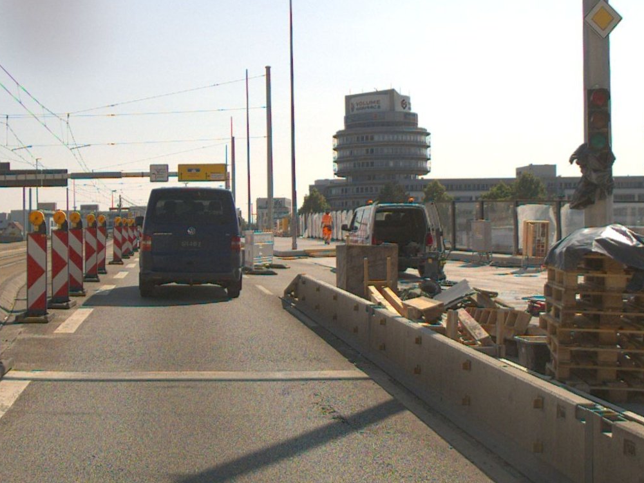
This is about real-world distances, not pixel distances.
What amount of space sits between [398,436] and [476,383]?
0.72 m

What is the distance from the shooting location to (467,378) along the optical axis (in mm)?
7945

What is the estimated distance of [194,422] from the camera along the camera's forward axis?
7.61m

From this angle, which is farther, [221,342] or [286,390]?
[221,342]

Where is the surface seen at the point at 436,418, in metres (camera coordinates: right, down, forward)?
(0.85, 1.26, 7.93)

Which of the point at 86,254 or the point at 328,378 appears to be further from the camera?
the point at 86,254

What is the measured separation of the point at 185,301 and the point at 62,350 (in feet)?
22.4

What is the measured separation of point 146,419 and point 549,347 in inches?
169

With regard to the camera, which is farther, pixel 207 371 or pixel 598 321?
pixel 207 371

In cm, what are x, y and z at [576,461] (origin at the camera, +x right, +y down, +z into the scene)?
(137, 113, 581)

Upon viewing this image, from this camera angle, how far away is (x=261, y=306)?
17.2m

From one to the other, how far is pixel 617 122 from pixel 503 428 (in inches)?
319

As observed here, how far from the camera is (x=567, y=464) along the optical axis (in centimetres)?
596

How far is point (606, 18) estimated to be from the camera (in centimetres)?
1475

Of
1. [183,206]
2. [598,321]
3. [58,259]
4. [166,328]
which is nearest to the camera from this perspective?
[598,321]

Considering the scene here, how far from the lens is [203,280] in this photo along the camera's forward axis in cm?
1784

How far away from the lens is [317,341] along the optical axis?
12530 mm

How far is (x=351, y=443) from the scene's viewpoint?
7084 mm

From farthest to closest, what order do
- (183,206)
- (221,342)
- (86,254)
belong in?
(86,254) > (183,206) > (221,342)

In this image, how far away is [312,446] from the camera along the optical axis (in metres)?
6.97

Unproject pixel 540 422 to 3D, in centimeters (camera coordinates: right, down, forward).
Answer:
(129, 102, 637)

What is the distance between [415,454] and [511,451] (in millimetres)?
621

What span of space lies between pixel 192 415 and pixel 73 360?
9.83ft
